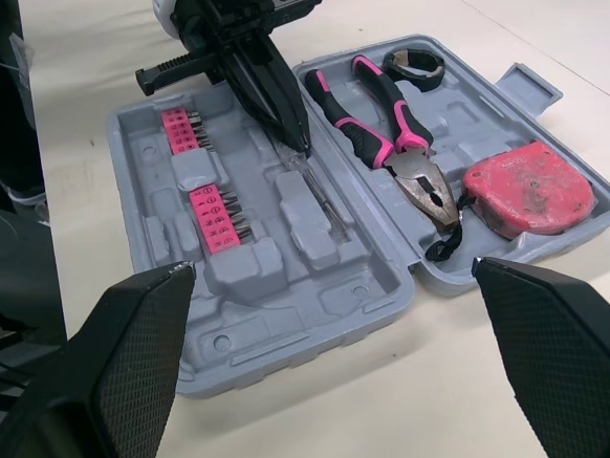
Which is farther out, the black tape roll near (423, 79) or the spot at pixel (361, 38)? Answer in a sentence.
Answer: Measured from the camera, the farther of the black tape roll near (423, 79) and the spot at pixel (361, 38) is the spot at pixel (361, 38).
What's the depth of the spot at pixel (390, 190) in this frame? Answer in a sentence.
Answer: The depth of the spot at pixel (390, 190) is 0.239 metres.
The spot at pixel (483, 237) or the spot at pixel (515, 342), farther from camera? Answer in a sentence.
Answer: In terms of distance to the camera, between the spot at pixel (483, 237) and the spot at pixel (515, 342) the larger belongs to the spot at pixel (483, 237).
Out of the spot at pixel (282, 333) and the spot at pixel (374, 50), which is closer in? Answer in a sentence.
Answer: From the camera's viewpoint, the closer of the spot at pixel (282, 333) and the spot at pixel (374, 50) is the spot at pixel (282, 333).
what is distance between the black tape roll near (423, 79) and the spot at pixel (282, 333)
Answer in a sentence.
Answer: The direct distance between the black tape roll near (423, 79) and the spot at pixel (282, 333) works out to 0.215 metres.
